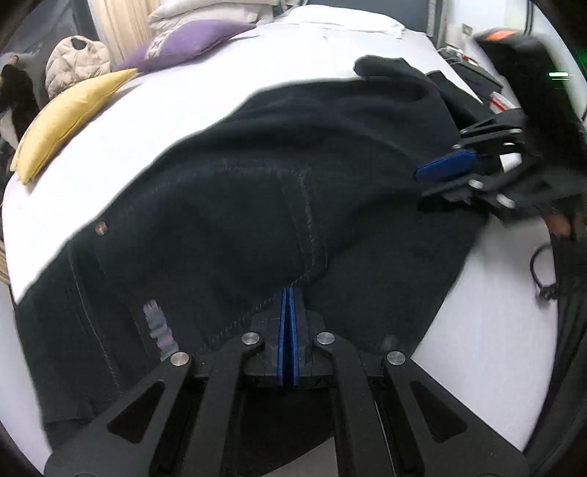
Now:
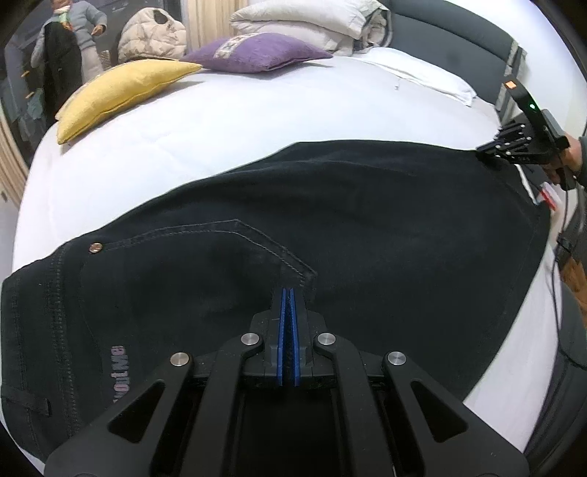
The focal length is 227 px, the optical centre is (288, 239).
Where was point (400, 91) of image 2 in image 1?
[330, 41]
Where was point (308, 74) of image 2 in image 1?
[238, 47]
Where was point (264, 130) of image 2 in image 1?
[215, 100]
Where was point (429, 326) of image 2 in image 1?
[411, 200]
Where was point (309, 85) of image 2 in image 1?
[242, 56]
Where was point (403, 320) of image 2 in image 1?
[387, 198]
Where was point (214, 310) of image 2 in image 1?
[225, 232]
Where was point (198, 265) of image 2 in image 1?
[200, 202]
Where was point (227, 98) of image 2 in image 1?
[170, 88]
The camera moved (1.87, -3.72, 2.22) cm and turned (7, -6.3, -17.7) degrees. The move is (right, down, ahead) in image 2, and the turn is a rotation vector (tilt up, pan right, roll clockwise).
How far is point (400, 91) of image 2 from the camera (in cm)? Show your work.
In image 1: (330, 41)
Lens distortion: too large to triangulate
Depth ~ 50.6 cm
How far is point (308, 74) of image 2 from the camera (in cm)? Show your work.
In image 1: (238, 47)
Lens distortion: too large to triangulate
Depth ~ 52.2 cm
